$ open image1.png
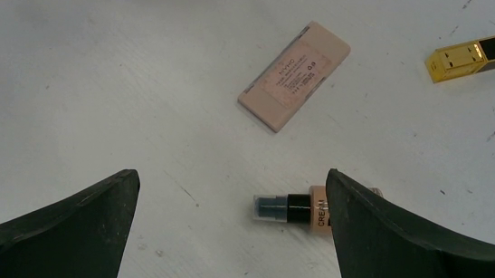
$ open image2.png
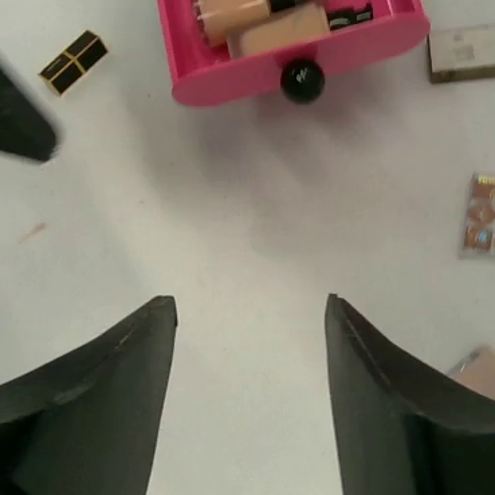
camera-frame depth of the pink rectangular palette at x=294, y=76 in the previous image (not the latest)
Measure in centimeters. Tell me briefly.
31 cm, roughly.

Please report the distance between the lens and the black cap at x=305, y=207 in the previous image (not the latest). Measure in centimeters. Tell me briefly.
Roughly 26 cm.

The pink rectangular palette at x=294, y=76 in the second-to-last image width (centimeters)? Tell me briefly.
About 5 cm.

